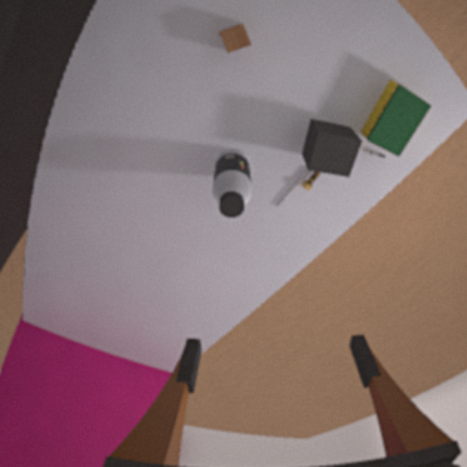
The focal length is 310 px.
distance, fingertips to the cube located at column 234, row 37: 322 mm
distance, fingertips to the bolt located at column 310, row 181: 346 mm
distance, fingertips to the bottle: 250 mm
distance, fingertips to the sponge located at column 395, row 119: 353 mm
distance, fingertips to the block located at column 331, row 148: 299 mm
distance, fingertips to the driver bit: 351 mm
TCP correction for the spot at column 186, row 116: left 101 mm / up 106 mm
